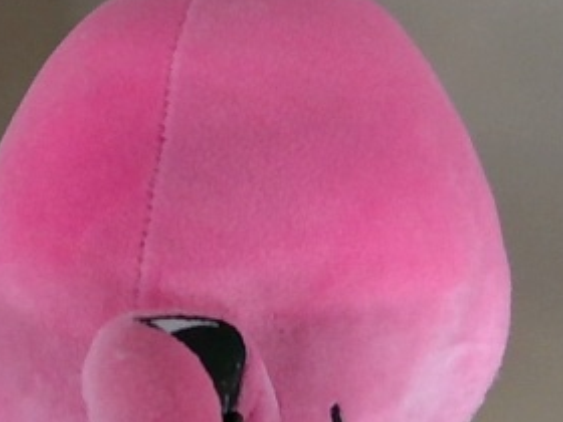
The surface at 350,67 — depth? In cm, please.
23.1 cm
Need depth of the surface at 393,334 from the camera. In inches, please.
7.6 in
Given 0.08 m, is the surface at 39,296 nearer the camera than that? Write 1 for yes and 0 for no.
0
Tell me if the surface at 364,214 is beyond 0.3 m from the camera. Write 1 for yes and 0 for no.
0
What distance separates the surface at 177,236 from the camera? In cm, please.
19.3 cm
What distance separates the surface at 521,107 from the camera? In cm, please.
44.8 cm
